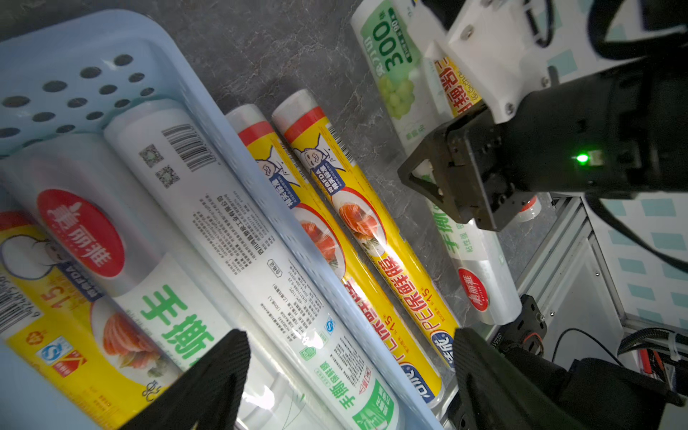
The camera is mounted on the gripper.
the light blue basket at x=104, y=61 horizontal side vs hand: Left.
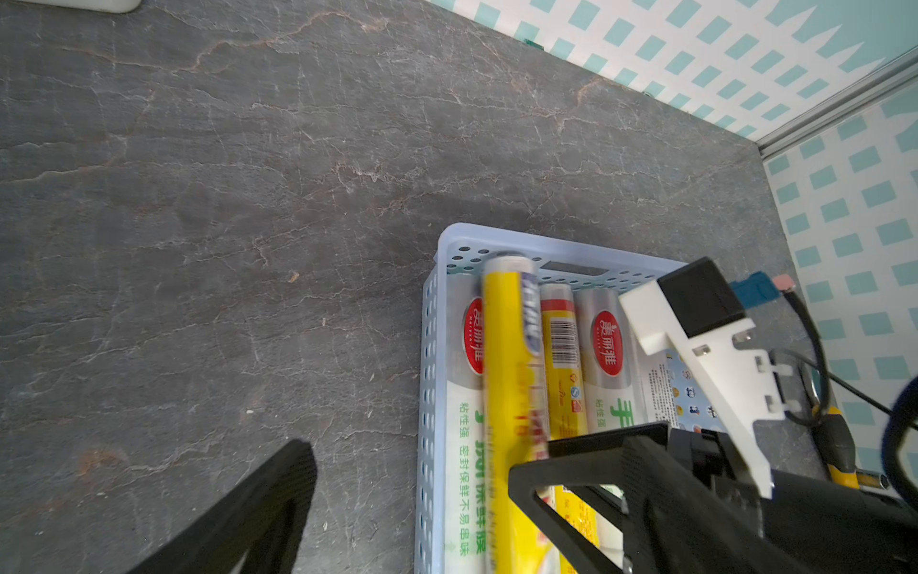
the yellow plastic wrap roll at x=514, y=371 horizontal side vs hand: Right.
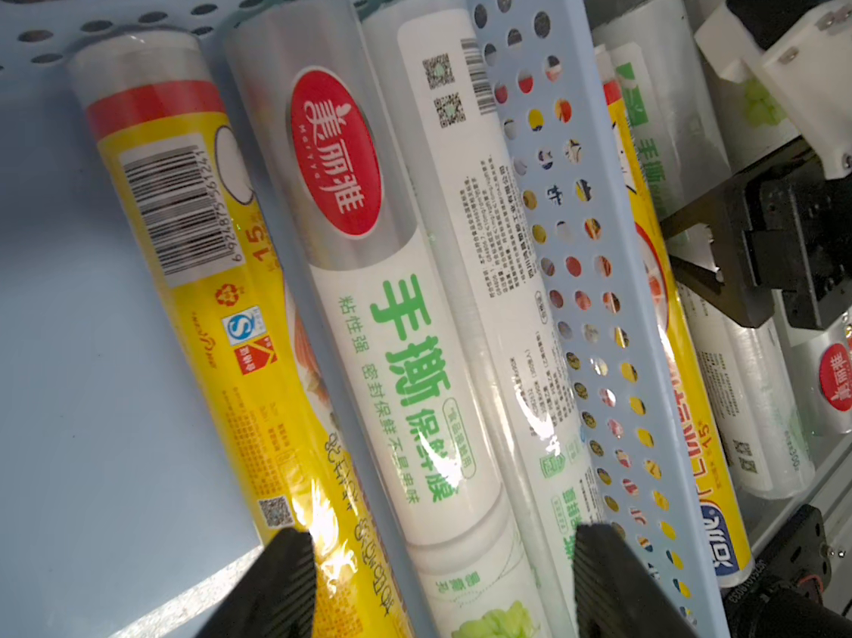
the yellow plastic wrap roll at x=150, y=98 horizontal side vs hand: Left.
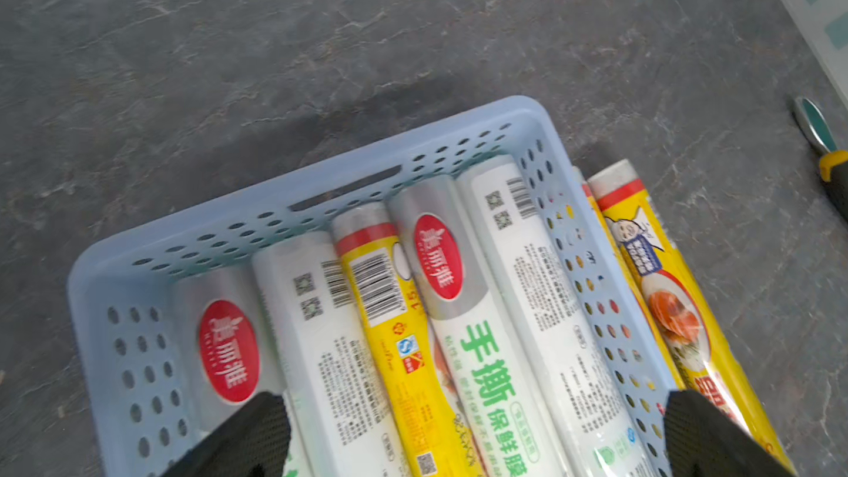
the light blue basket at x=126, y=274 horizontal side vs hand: Left.
